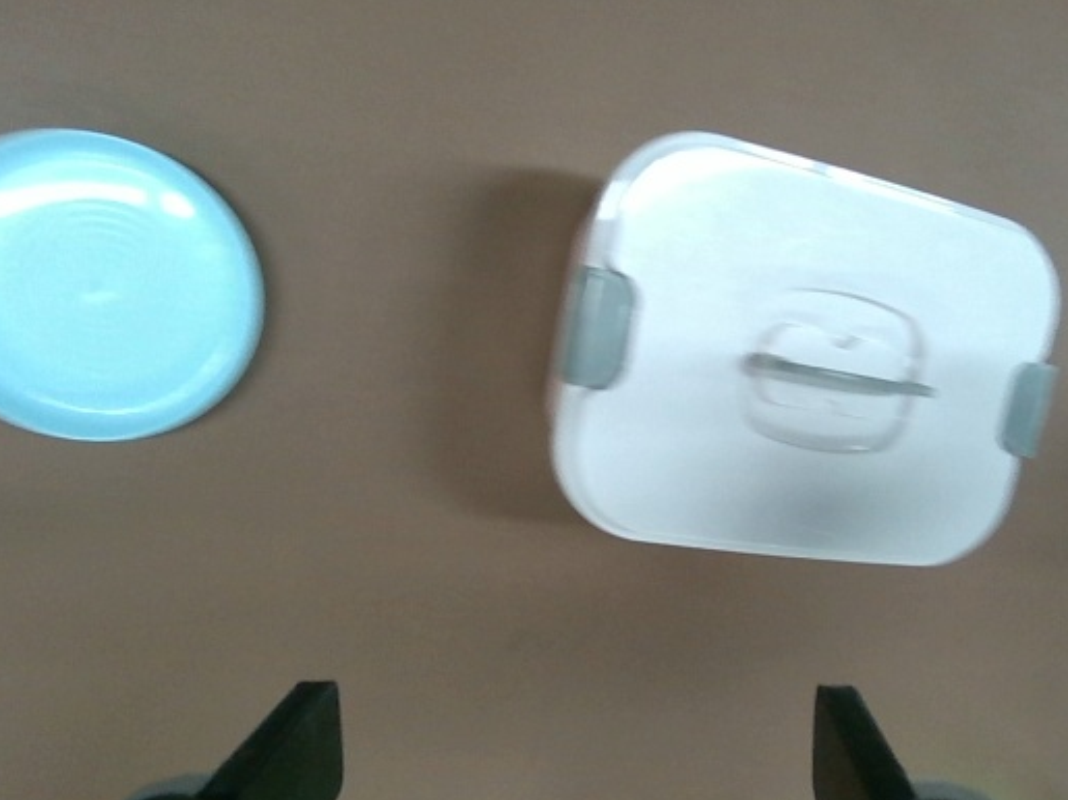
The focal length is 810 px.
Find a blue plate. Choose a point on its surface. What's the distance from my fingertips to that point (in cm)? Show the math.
Where the fingertips would meet: at (576, 729), depth ≈ 16.4 cm
Blue plate: at (110, 293), depth ≈ 49.3 cm
Ahead = object depth − fingertip depth = 49.3 − 16.4 = 32.9 cm
Right of the fingertips ≈ -30.8 cm
Down from the fingertips ≈ -14.4 cm
Straight-line distance = √(ahead² + right² + down²) = √(32.9² + (-30.8)² + (-14.4)²) = 47.3 cm
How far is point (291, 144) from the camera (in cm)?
51.4
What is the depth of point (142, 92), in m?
0.483
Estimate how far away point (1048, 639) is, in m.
0.809
